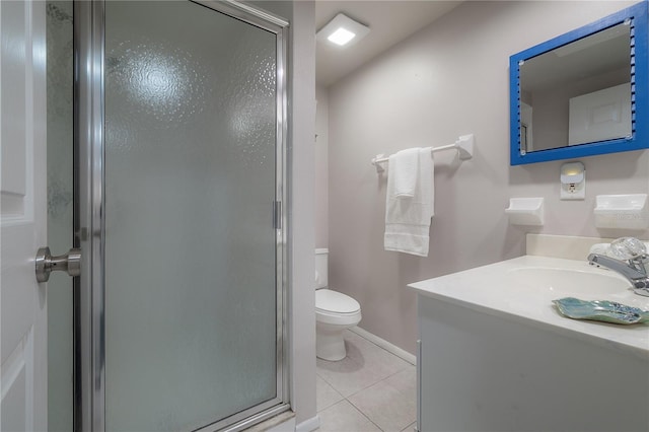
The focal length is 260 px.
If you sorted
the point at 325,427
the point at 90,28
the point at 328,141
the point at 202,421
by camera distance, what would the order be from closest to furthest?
1. the point at 90,28
2. the point at 202,421
3. the point at 325,427
4. the point at 328,141

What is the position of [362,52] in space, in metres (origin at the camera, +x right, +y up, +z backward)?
(0.30, 1.28, -2.06)

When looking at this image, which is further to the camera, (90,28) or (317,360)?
(317,360)

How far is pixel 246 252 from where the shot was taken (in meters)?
1.20

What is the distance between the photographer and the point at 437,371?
2.51ft

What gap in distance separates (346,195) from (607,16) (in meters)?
1.80

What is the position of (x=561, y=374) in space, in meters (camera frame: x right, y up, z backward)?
(0.48, -0.32, -0.54)

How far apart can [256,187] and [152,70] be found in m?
0.58

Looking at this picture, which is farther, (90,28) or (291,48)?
(291,48)

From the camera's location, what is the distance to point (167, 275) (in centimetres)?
103

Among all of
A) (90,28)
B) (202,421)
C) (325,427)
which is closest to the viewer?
(90,28)

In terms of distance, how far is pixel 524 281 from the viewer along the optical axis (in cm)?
101

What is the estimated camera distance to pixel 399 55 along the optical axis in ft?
6.40

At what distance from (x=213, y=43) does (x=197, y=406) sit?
1519 mm

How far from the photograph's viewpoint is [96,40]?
0.91 meters

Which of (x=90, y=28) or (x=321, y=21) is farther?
(x=321, y=21)

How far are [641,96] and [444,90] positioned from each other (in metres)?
0.88

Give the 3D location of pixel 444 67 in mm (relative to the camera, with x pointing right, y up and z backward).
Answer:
(765, 945, -1686)

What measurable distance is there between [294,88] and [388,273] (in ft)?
4.89

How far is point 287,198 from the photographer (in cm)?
126

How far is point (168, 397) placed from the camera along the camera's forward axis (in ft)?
3.41

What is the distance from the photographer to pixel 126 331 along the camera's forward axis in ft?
3.16

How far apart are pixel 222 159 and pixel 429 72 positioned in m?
1.48
